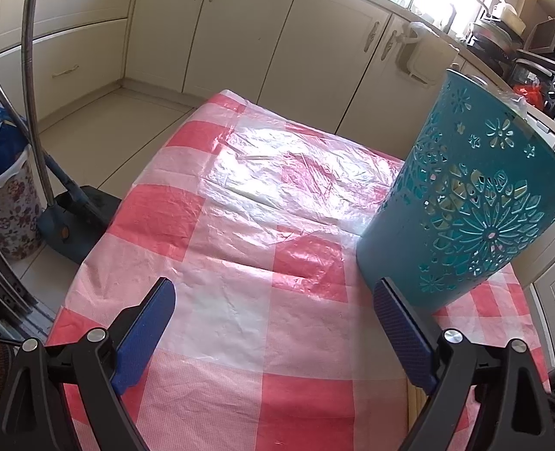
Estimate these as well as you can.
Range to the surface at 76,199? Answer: 46.1 centimetres
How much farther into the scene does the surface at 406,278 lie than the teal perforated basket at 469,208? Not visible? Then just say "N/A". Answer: 4.9 centimetres
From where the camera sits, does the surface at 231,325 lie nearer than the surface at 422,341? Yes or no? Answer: No
